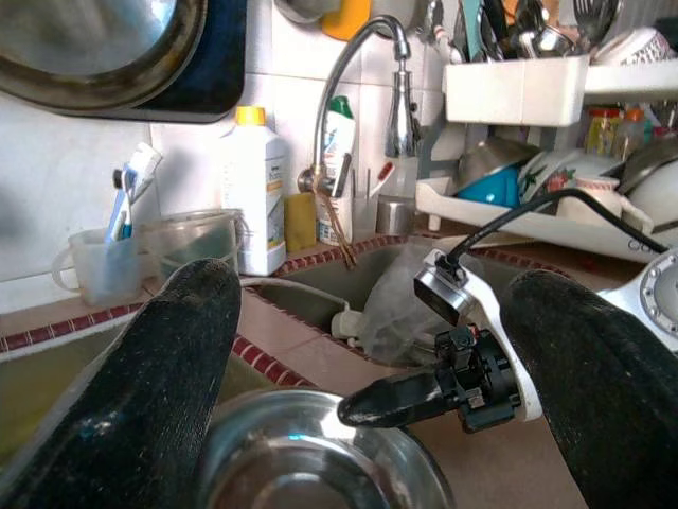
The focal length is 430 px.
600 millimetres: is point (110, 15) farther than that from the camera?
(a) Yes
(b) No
(b) No
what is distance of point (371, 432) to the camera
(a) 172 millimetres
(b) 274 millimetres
(b) 274 millimetres
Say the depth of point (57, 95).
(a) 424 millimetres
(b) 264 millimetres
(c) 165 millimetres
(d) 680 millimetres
(a) 424 millimetres
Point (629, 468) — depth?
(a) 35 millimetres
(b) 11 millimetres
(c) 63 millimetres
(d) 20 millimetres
(c) 63 millimetres
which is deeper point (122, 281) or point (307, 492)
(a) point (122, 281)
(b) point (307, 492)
(a) point (122, 281)
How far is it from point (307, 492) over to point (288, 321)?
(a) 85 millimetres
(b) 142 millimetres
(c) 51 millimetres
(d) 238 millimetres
(d) 238 millimetres
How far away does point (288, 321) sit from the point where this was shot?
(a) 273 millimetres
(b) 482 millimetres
(b) 482 millimetres
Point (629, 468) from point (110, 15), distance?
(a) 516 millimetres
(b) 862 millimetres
(a) 516 millimetres
